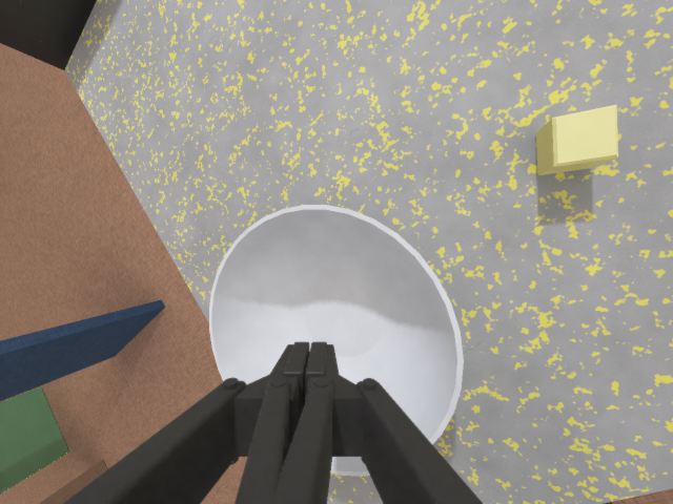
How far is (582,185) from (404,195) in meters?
0.11

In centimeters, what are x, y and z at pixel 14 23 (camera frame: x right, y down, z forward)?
(-39.4, -28.0, 31.0)

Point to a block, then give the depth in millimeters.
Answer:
(577,141), 141 millimeters

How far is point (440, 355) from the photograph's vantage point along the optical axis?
0.535 ft

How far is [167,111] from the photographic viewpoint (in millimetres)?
290

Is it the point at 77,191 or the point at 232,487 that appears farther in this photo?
the point at 77,191

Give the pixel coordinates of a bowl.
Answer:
(341, 306)

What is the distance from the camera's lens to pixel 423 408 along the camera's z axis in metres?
0.17

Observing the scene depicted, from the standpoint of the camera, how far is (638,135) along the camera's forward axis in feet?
0.50

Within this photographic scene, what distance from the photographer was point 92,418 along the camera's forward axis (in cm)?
162.6

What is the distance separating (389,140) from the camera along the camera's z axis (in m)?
0.20

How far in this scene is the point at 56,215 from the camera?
5.196ft

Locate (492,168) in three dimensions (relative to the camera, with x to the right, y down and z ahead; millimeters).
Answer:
(111, -59, 180)

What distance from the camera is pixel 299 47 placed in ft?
0.74

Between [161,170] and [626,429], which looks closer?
[626,429]

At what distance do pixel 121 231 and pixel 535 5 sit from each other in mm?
1757

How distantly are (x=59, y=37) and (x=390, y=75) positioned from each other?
463 mm

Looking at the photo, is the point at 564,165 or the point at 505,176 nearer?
the point at 564,165

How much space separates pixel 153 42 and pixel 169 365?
146.5cm
